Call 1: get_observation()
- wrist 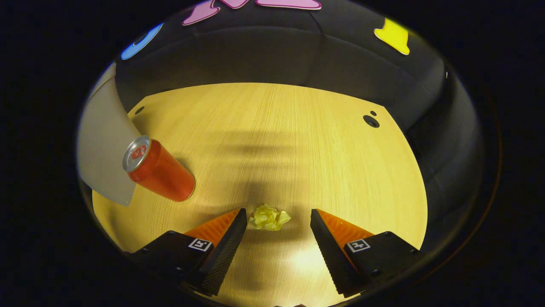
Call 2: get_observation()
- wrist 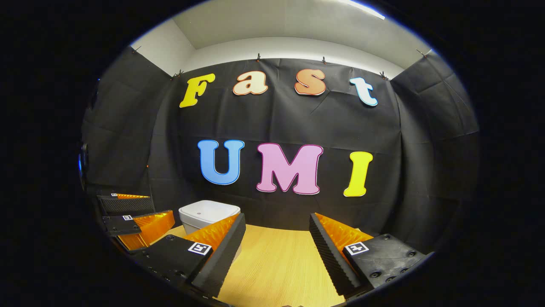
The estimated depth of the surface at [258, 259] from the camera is forty-eight centimetres.
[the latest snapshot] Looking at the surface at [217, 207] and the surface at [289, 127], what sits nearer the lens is the surface at [217, 207].
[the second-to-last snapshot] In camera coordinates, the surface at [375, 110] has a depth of thirty-six centimetres.
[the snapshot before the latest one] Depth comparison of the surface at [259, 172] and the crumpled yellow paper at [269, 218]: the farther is the surface at [259, 172].
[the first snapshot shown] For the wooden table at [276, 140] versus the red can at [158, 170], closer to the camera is the red can.
